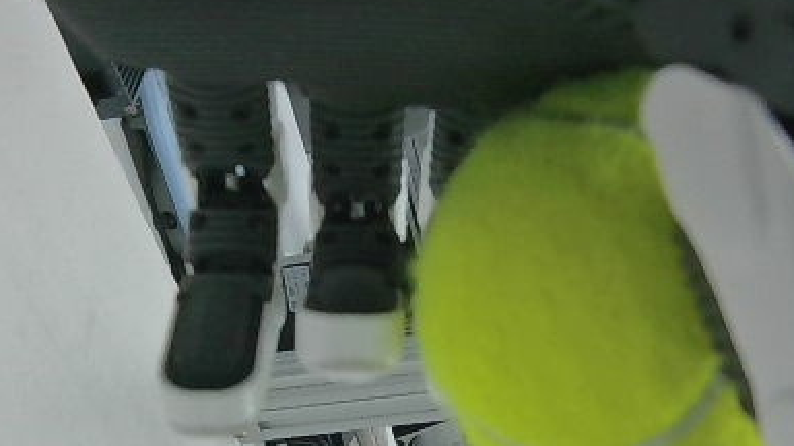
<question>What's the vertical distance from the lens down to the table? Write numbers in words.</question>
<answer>twenty-six centimetres</answer>
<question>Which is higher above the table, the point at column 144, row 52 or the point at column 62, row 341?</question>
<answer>the point at column 144, row 52</answer>
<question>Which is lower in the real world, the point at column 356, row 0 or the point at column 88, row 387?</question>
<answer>the point at column 88, row 387</answer>
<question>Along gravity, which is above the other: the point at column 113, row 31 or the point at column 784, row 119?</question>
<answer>the point at column 784, row 119</answer>
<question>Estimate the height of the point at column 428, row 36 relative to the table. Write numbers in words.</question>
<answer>twenty-five centimetres</answer>
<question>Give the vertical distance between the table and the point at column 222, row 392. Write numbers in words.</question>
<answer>twenty centimetres</answer>
